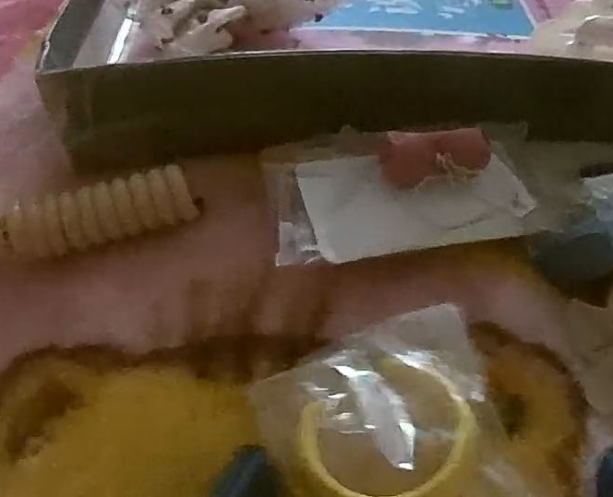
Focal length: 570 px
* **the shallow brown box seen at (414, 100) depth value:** 6.8 in
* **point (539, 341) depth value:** 5.3 in
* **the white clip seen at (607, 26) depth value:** 7.8 in
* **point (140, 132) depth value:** 6.9 in
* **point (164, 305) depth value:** 5.7 in
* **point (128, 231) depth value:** 6.2 in
